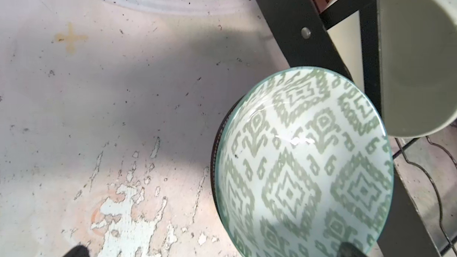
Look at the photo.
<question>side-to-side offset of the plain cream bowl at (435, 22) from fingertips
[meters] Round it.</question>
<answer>0.13 m right</answer>
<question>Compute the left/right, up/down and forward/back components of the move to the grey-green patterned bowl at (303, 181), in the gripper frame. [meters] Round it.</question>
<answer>0.07 m right, 0.04 m down, 0.08 m forward</answer>
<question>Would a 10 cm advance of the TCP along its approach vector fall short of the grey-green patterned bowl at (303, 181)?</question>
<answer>no</answer>
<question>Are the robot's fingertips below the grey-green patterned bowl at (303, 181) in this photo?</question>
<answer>yes</answer>
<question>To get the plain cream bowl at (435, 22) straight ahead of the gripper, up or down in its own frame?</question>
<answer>up</answer>
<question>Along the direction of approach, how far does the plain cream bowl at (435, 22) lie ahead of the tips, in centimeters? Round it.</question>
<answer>8 cm</answer>
